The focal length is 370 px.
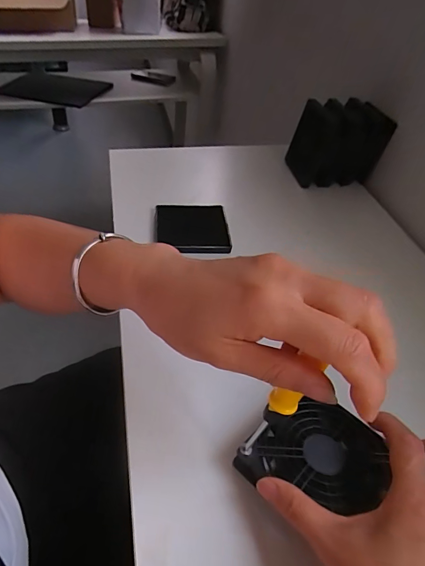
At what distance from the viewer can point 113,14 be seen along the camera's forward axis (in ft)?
4.31

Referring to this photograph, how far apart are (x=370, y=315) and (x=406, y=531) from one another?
12.9 cm

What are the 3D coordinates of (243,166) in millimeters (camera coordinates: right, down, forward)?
(48, -202, 714)

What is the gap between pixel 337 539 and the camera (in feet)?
0.68

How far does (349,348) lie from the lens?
0.548ft

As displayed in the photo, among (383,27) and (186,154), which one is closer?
(186,154)

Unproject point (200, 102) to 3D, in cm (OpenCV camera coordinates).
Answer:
(-6.3, -66.5, 150.7)

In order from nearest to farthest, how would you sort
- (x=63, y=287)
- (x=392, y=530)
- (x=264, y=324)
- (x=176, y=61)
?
(x=264, y=324)
(x=392, y=530)
(x=63, y=287)
(x=176, y=61)

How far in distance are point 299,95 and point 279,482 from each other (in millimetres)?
1614

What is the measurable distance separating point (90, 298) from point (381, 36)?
145.7 cm

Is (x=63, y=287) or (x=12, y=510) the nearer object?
(x=63, y=287)

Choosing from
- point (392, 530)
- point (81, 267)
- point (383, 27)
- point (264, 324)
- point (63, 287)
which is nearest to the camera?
point (264, 324)

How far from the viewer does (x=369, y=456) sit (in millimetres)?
279

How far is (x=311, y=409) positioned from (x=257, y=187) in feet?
1.60

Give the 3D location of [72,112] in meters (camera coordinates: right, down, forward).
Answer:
(-0.925, -1.070, 2.443)

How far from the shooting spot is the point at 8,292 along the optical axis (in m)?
0.32

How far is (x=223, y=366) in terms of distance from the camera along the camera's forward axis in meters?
0.20

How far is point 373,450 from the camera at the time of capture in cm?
28.4

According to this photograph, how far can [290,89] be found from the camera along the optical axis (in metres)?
1.60

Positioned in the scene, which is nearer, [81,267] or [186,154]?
[81,267]

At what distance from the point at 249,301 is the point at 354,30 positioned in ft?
4.82

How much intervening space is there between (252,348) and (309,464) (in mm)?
134

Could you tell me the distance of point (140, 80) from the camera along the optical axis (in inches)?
61.94
